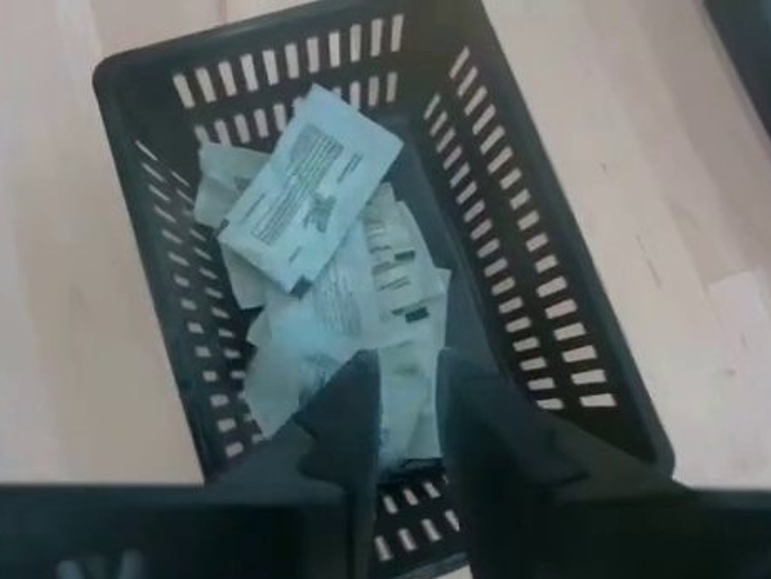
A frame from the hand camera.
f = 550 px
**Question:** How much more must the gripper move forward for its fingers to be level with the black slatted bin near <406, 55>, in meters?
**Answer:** About 0.102 meters.

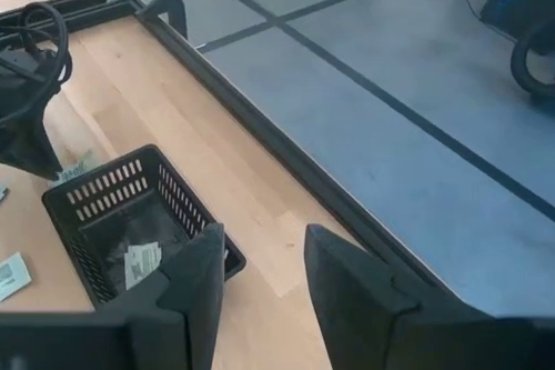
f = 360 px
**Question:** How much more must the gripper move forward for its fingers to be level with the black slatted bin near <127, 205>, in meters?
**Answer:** About 0.242 meters.

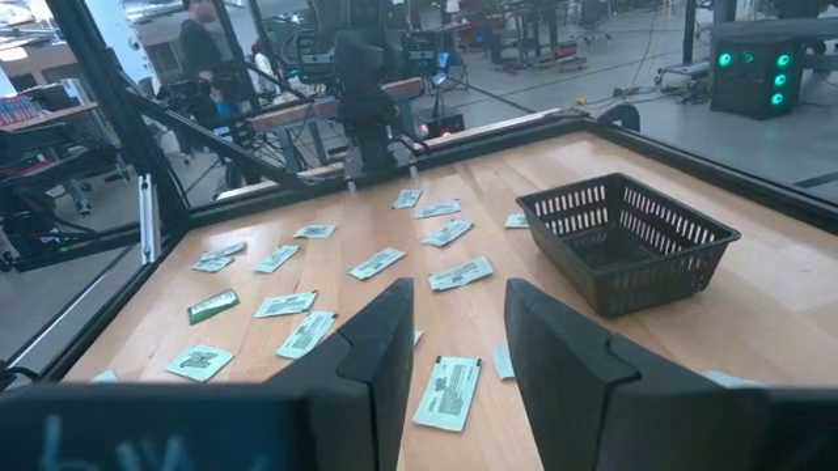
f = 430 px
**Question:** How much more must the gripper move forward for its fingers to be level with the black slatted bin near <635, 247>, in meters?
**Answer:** About 0.271 meters.

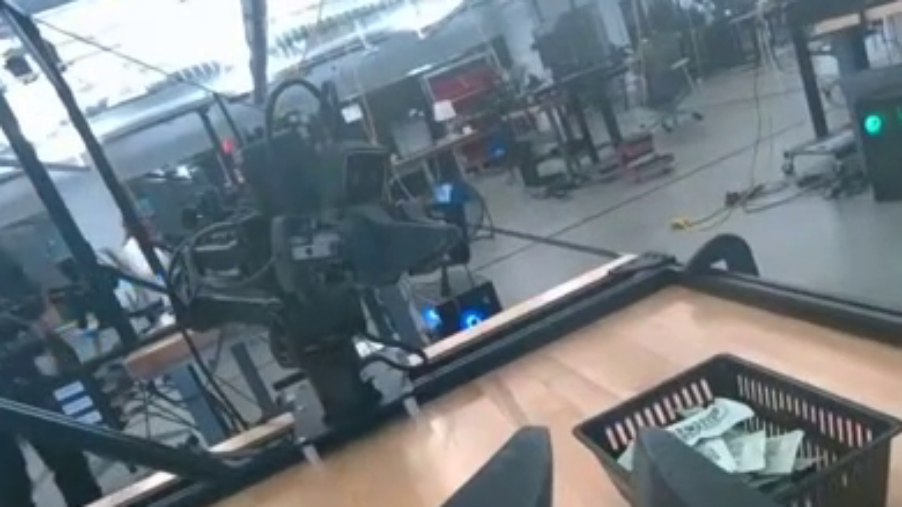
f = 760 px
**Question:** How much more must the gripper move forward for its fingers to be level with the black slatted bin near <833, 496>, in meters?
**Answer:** About 0.199 meters.

